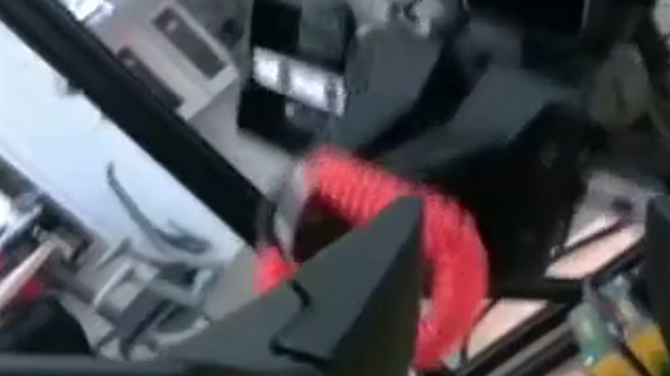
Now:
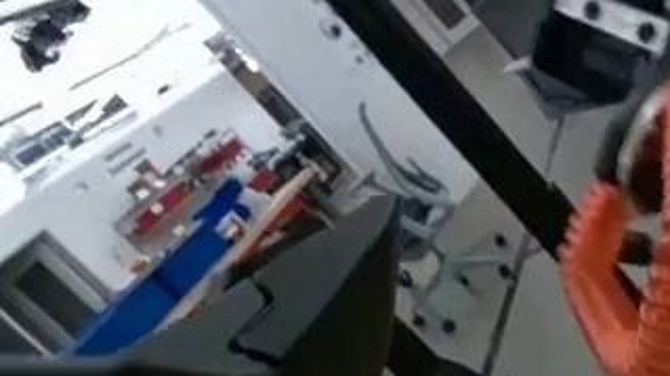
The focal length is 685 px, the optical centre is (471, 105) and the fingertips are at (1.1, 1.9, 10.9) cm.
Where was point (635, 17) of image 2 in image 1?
[322, 82]
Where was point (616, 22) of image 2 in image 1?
[306, 87]
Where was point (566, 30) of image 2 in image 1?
[263, 96]
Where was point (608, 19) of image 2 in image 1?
[299, 86]
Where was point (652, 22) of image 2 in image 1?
[334, 87]
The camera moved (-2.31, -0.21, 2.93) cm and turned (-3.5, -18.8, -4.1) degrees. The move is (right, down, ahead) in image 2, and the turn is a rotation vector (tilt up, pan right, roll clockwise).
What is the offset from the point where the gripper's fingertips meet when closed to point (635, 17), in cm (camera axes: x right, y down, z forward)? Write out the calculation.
Same point in image 1: (322, 82)
Lens distortion: small
With the camera's turn undone = (322, 82) rotated by (3.5, 18.8, 4.1) degrees = (553, 38)
Disparity in x = 553 - 635 = -82 px
Pixels from centre = 553 - 471 = 82 px
Depth = (focal length * move right - pixels from centre * move ahead) / disparity = (685 * (-2.31) - 82 * 2.93) / (-82) = (-1582.35 - 240.26) / (-82) = -1822.61 / (-82) = 22.2 cm
Right of the camera = (x - centre x) * depth / focal length = (635 - 471) * 22.2 / 685 = 5.3 cm
Down from the camera = (y - centre y) * depth / focal length = (17 - 105) * 22.2 / 685 = -2.9 cm
From the fingertips = (right, down, depth) - fingertips = (5.3, -2.9, 22.2) - (1.1, 1.9, 10.9) = (4.2, -4.8, 11.3) cm
If I closed now, would that point be between the fingertips? no
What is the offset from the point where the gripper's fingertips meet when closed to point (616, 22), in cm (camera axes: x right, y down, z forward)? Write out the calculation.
Same point in image 1: (306, 87)
Lens distortion: small
With the camera's turn undone = (306, 87) rotated by (3.5, 18.8, 4.1) degrees = (537, 42)
Disparity in x = 537 - 616 = -79 px
Pixels from centre = 537 - 471 = 66 px
Depth = (focal length * move right - pixels from centre * move ahead) / disparity = (685 * (-2.31) - 66 * 2.93) / (-79) = (-1582.35 - 193.38) / (-79) = -1775.73 / (-79) = 22.5 cm
Right of the camera = (x - centre x) * depth / focal length = (616 - 471) * 22.5 / 685 = 4.8 cm
Down from the camera = (y - centre y) * depth / focal length = (22 - 105) * 22.5 / 685 = -2.7 cm
From the fingertips = (right, down, depth) - fingertips = (4.8, -2.7, 22.5) - (1.1, 1.9, 10.9) = (3.7, -4.6, 11.6) cm
If I closed now, would that point be between the fingertips? no
